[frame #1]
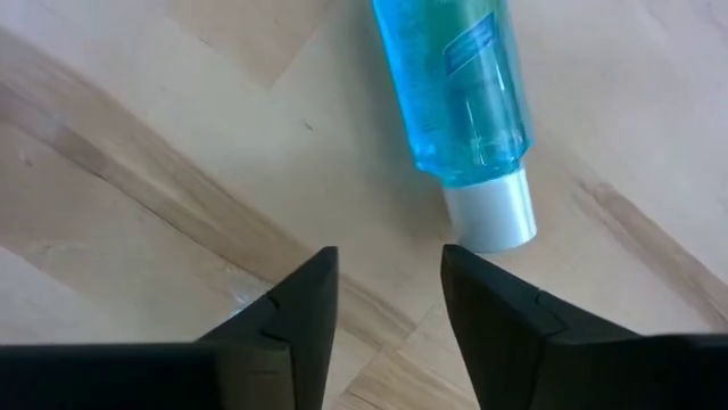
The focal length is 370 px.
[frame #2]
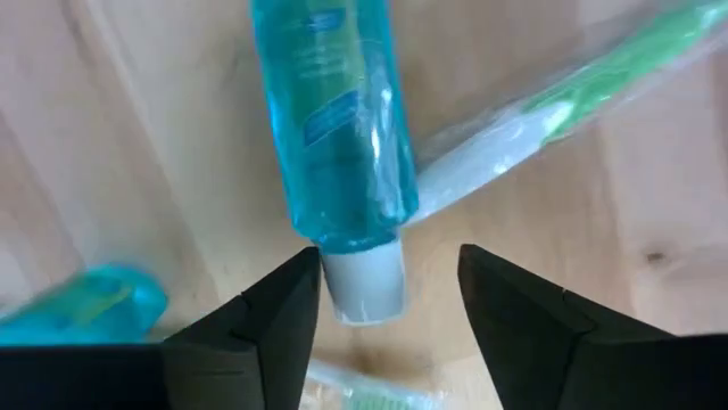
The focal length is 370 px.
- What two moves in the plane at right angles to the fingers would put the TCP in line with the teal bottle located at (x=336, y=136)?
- Left 0.7 inches / up 1.5 inches.
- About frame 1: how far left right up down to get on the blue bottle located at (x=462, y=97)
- Right 0.6 inches / up 1.9 inches.
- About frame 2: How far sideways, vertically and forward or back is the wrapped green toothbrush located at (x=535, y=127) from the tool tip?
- Right 1.5 inches / up 1.5 inches / forward 0.3 inches.
